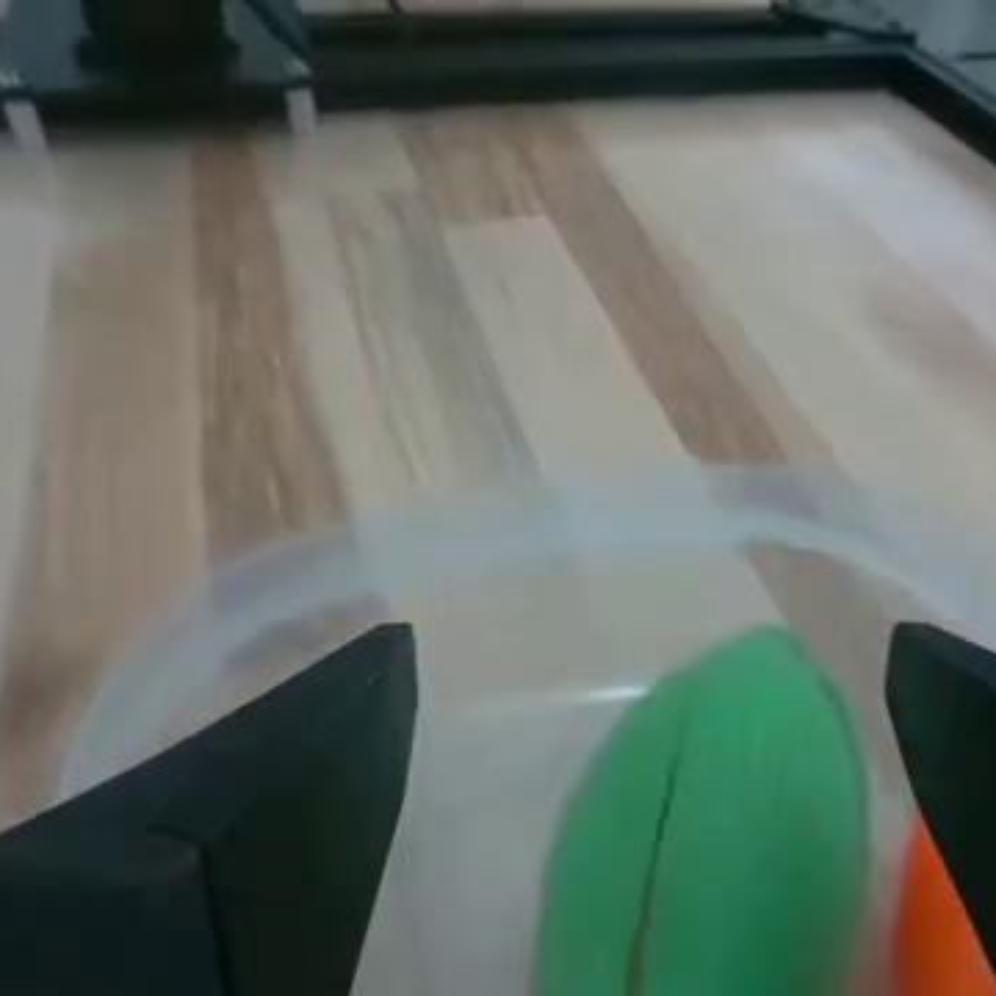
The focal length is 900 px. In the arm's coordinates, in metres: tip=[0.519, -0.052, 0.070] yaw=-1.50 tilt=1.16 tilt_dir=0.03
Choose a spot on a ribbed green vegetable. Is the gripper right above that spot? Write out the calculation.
Ribbed green vegetable: pixel (712, 845)
Going straight down, the gripper lands at: (613, 814)
Gap right in the image ≈ 0.015 m
Gap up in the image ≈ -0.006 m
Image right, in the arm's axes = (cos(yaw), sin(yaw)) = (cos(-1.50), sin(-1.50)) = (0.071, -0.997)
Image up, in the arm's axes = (-sin(yaw), cos(yaw)) = (0.997, 0.071)
Move = gap right · image right + gap up · image up = 0.015 · (0.071, -0.997) + (-0.006) · (0.997, 0.071) = (-0.005, -0.015) m
Target = tip + move = (0.519, -0.052) + (-0.005, -0.015) = (0.514, -0.067) m
Distance to move = √((-0.005)² + (-0.015)²) = 0.016 m
Lined up (within 0.02 m)? 0.016 < 0.02, so yes
